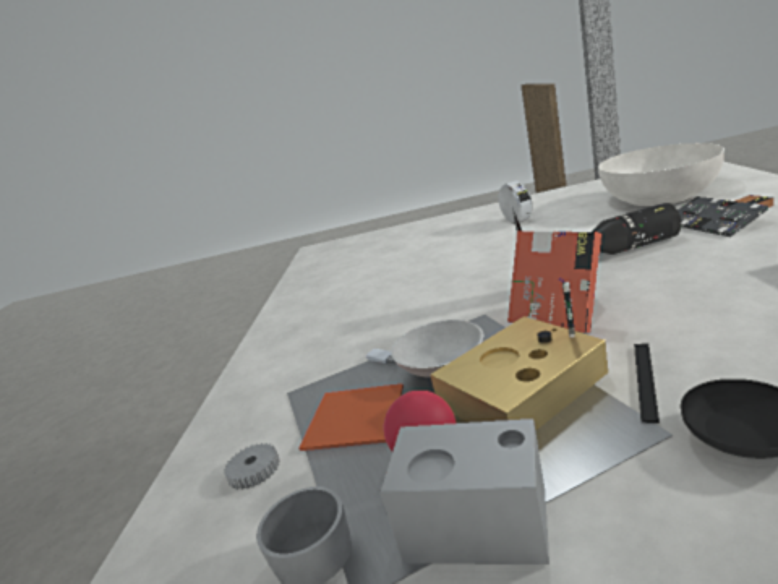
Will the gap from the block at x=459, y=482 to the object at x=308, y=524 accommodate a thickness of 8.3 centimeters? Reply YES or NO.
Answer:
NO
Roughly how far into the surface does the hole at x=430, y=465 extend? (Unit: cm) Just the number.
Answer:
0.4
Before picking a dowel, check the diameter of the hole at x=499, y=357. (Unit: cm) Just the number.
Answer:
4.1
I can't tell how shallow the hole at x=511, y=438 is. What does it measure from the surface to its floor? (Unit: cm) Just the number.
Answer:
0.7
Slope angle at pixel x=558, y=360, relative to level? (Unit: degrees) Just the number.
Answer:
1
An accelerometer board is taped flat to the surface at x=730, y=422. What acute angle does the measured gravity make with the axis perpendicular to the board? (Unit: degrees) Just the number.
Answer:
0
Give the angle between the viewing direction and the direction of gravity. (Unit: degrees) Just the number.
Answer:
69
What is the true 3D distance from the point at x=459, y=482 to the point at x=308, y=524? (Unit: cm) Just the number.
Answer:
16.2
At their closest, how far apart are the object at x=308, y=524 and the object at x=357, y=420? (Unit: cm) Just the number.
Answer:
9.4
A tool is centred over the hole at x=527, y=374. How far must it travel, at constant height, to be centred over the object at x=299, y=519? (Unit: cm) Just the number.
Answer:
24.3
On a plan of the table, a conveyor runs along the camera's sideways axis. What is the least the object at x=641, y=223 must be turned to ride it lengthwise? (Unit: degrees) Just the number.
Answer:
8
